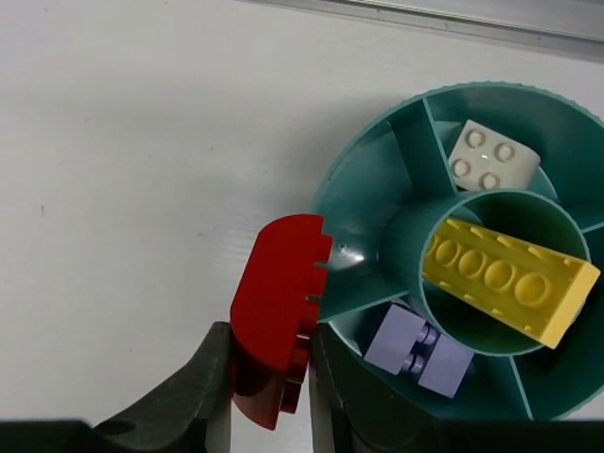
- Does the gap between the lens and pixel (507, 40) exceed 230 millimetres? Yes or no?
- yes
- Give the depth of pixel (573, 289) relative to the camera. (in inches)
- That's 6.7 inches.
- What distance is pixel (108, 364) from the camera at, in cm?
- I'd say 29.8 centimetres.
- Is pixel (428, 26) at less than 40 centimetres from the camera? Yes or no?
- yes
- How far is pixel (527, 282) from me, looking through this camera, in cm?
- Its depth is about 18.7 centimetres.
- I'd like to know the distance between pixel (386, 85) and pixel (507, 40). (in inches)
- I get 3.2 inches.
